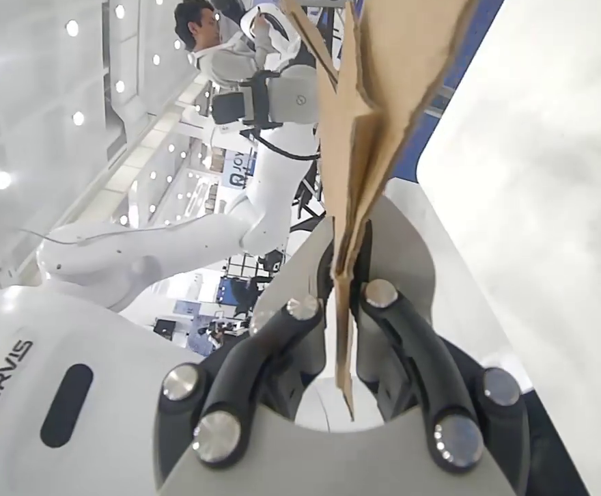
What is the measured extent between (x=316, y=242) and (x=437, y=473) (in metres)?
0.070

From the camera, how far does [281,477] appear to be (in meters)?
0.059

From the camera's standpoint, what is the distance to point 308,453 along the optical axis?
0.061 metres

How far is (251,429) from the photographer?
0.065 m

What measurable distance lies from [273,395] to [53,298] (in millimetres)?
375

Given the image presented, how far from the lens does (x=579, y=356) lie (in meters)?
0.323

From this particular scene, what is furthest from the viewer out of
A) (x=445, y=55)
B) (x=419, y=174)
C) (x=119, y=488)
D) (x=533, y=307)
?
(x=419, y=174)

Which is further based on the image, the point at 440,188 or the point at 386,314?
the point at 440,188

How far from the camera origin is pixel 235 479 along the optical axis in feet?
0.194

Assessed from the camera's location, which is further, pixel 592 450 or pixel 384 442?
pixel 592 450

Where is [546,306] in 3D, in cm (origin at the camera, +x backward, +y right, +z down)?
(-36.7, 29.6, 7.1)

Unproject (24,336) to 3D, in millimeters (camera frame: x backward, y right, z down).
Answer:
(-298, -240, 77)

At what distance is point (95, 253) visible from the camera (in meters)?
0.484

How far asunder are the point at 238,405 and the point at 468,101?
66.2cm

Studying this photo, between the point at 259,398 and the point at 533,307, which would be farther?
the point at 533,307

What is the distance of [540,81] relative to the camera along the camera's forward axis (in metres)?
0.410

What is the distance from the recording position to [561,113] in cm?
37.3

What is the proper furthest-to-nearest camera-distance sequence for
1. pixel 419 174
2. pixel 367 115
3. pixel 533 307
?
pixel 419 174 → pixel 533 307 → pixel 367 115

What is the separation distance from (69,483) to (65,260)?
0.292m

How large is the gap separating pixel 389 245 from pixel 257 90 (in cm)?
23.7

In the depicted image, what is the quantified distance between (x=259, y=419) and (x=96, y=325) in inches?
13.89

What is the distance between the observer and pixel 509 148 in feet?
1.475

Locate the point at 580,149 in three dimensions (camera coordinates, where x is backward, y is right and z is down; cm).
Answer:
(-34.4, 33.7, -11.6)
